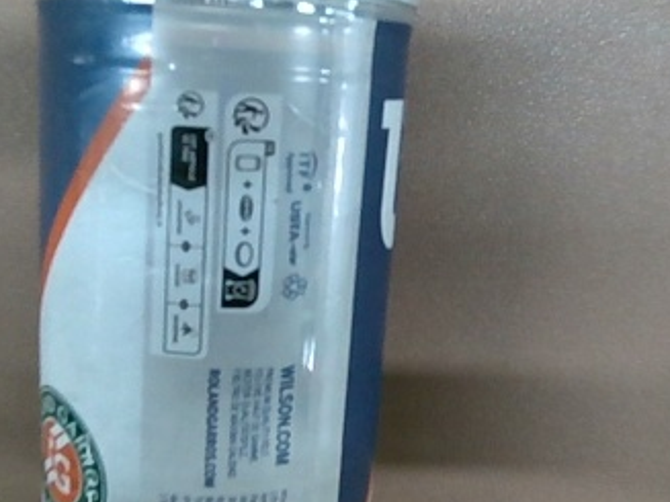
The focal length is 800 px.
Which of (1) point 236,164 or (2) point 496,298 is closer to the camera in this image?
(1) point 236,164

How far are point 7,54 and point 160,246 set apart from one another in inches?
4.02

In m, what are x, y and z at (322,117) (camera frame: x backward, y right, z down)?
(-0.133, -0.002, -0.022)

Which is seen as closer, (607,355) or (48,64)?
(48,64)

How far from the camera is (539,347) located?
0.21m

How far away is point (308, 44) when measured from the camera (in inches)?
5.07

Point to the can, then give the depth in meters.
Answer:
[224,308], 0.134 meters

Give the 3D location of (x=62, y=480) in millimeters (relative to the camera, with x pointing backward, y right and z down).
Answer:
(-148, -51, 43)

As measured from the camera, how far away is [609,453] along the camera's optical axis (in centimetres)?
21.5

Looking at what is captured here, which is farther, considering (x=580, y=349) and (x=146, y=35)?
(x=580, y=349)

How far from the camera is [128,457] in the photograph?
140mm

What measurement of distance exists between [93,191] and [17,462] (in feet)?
0.43

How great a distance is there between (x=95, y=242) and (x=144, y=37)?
0.115 ft

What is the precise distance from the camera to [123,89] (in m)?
0.13

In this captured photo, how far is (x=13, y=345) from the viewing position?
0.22m

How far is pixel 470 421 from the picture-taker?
0.707 feet

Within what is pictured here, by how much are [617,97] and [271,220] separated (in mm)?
105

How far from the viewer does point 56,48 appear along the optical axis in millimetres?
132
